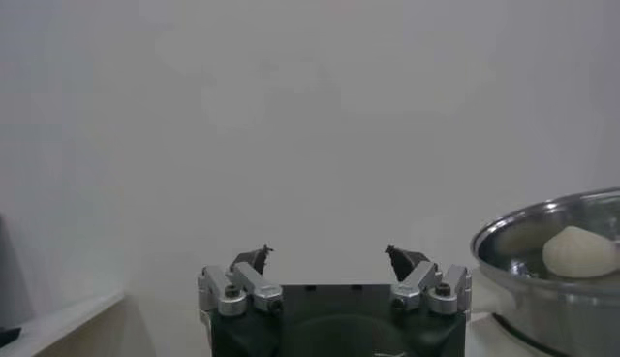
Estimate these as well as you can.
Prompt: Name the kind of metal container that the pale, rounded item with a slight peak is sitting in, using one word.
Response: Pot

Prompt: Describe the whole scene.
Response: A black and silver two-fingered gripper reaches up from the bottom of the view with its jaws apart, in front of a plain grey-white wall. On the right is a shiny metal pot holding a pale, rounded item with a slight peak. The edge of a light-coloured surface and some dark shapes are visible at the lower left.

Prompt: Can you see whether the steamer at (528, 280) or the spot at (343, 93) is farther from the camera?
Response: The spot at (343, 93)

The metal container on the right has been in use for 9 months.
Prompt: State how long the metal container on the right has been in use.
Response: The metal container on the right has been in use for 9 months.

